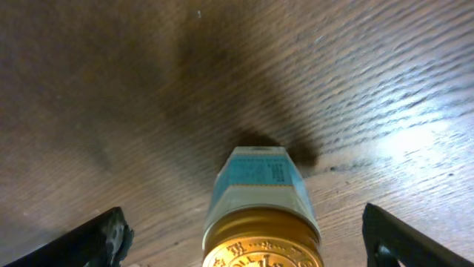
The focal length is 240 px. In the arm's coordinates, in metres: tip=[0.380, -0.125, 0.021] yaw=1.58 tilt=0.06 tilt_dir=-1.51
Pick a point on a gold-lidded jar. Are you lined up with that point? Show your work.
Gold-lidded jar: at (259, 216)
Going straight down, the gripper lands at: (238, 175)
Error right in the picture ≈ 0.009 m
Error up in the picture ≈ 0.017 m (measured parallel to the ground, though from here the point appears below the landing spot)
Picture right, in the arm's axes = (cos(yaw), sin(yaw)) = (cos(1.58), sin(1.58)) = (-0.009, 1.000)
Picture up, in the arm's axes = (-sin(yaw), cos(yaw)) = (-1.000, -0.009)
Move = error right · picture right + error up · picture up = 0.009 · (-0.009, 1.000) + 0.017 · (-1.000, -0.009) = (-0.017, 0.009) m
Target = tip + move = (0.380, -0.125) + (-0.017, 0.009) = (0.363, -0.116) m
Distance to move = √((-0.017)² + 0.009²) = 0.019 m
Lined up (within 0.02 m)? 0.019 < 0.02, so yes
